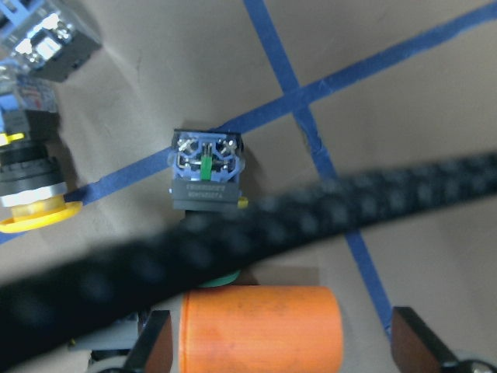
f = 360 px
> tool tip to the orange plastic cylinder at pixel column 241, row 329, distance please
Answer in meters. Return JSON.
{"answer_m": 0.033}
